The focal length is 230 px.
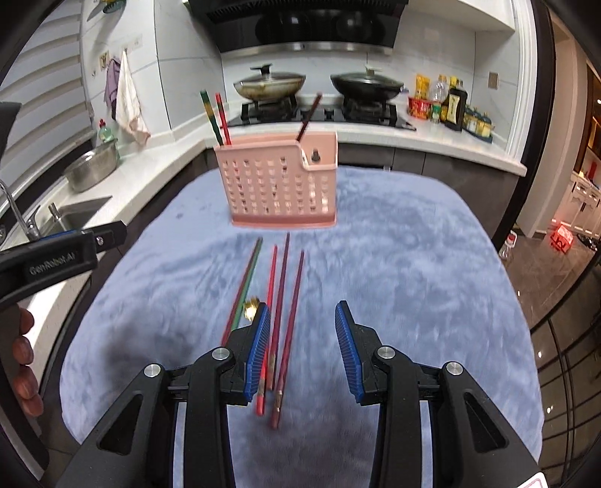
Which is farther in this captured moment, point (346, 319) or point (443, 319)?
point (443, 319)

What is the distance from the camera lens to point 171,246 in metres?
0.372

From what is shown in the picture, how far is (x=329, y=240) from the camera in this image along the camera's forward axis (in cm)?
35.4

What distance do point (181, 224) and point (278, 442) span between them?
16.24 inches

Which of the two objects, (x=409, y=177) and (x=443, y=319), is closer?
(x=443, y=319)

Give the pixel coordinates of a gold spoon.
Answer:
(251, 310)

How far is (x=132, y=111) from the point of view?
573 millimetres

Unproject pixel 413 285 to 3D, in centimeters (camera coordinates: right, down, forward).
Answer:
(14.8, 4.4, 28.0)

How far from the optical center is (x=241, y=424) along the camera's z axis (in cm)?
17.5

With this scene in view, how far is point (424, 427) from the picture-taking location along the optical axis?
0.508ft

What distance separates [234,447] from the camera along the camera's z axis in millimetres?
157

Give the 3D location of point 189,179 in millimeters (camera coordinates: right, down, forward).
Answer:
(-370, -238, 676)

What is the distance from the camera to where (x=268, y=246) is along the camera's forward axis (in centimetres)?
35.6

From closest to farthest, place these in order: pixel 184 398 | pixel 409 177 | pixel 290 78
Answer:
pixel 184 398
pixel 409 177
pixel 290 78

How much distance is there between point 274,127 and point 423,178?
52.3cm

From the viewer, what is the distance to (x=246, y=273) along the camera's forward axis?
317 mm

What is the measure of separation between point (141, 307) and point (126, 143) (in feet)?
2.919

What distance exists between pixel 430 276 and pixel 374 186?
256 mm
